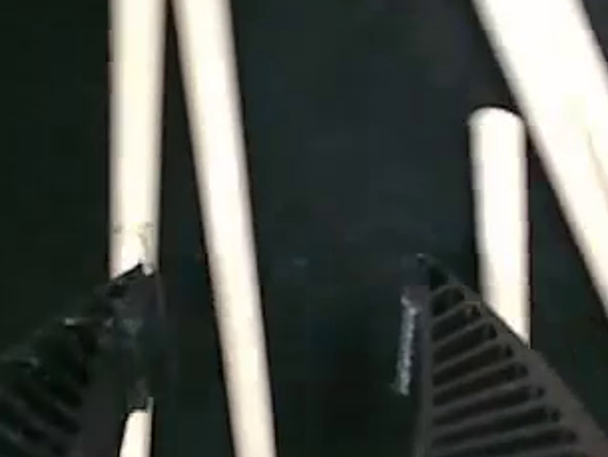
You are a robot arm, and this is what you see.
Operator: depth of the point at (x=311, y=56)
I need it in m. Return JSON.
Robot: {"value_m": 0.129}
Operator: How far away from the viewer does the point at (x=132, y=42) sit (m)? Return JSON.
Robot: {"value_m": 0.125}
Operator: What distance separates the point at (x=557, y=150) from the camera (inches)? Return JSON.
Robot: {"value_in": 5.3}
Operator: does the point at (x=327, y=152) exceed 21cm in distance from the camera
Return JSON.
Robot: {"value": false}
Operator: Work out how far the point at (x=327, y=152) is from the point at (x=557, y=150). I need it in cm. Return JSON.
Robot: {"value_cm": 3.3}
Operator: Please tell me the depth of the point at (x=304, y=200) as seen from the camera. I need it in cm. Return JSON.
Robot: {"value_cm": 13.7}
